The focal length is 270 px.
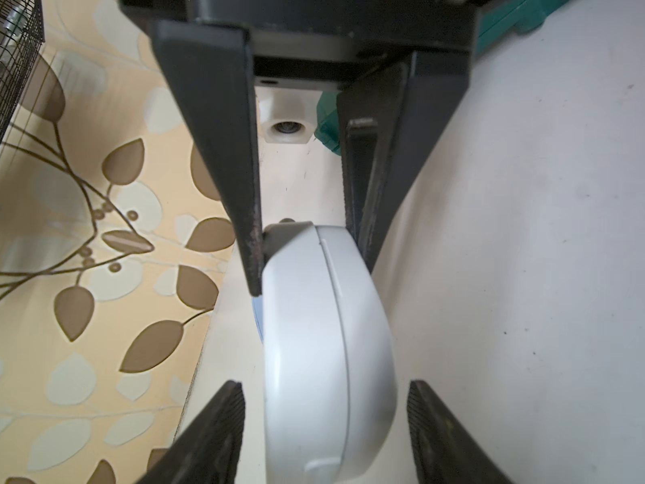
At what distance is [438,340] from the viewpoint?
0.561 feet

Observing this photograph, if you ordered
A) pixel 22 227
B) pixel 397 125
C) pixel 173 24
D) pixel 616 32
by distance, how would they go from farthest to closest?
pixel 22 227, pixel 616 32, pixel 397 125, pixel 173 24

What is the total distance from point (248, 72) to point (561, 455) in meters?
0.183

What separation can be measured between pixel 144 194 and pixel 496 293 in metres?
0.541

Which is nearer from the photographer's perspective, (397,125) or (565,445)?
(397,125)

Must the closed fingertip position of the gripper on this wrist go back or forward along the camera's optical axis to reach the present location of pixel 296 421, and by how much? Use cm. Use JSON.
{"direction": "back", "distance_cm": 1.9}

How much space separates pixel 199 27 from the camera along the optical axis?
61 millimetres

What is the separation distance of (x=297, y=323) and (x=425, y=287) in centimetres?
13.2

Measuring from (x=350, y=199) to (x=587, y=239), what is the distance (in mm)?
115

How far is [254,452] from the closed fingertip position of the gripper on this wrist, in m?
0.278

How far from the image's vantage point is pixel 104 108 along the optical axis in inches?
17.46

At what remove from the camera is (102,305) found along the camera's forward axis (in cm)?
46.5

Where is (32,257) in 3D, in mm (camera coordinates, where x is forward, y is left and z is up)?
(413, 440, -21)

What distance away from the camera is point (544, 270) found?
0.449ft

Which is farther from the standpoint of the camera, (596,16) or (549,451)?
(596,16)

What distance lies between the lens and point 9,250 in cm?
40.1

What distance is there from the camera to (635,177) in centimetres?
11.9

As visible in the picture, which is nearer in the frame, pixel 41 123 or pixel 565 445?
pixel 565 445

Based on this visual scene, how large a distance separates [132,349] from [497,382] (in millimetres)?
573

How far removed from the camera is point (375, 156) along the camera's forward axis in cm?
9.9

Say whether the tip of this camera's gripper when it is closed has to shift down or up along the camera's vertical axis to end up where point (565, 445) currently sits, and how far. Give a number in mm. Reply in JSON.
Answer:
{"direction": "down", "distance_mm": 32}

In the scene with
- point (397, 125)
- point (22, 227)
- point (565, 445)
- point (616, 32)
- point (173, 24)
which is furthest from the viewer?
point (22, 227)

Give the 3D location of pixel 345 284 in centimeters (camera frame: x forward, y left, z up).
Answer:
(9.2, -0.8, -1.4)

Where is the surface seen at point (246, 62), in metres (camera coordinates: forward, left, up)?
(0.067, 0.019, 0.042)

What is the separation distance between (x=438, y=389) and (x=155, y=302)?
51.5 cm

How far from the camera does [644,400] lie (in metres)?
0.102

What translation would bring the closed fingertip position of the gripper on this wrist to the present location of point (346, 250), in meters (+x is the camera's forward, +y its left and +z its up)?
(0.007, -0.008, 0.047)
